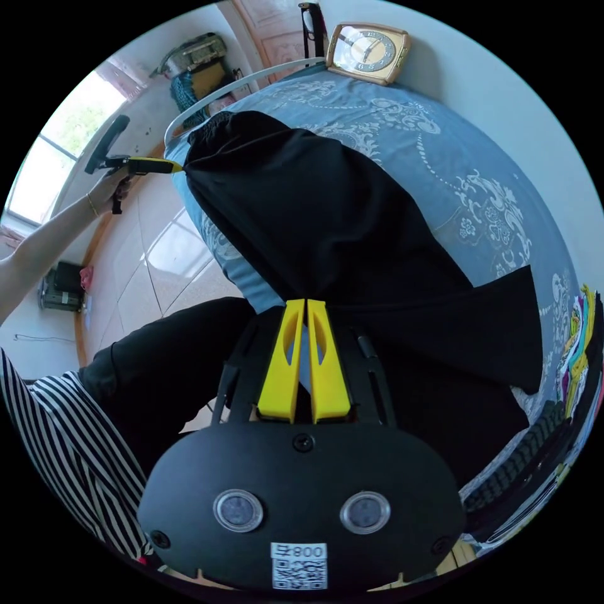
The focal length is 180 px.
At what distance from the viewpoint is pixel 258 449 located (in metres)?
0.042

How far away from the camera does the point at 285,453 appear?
41 millimetres
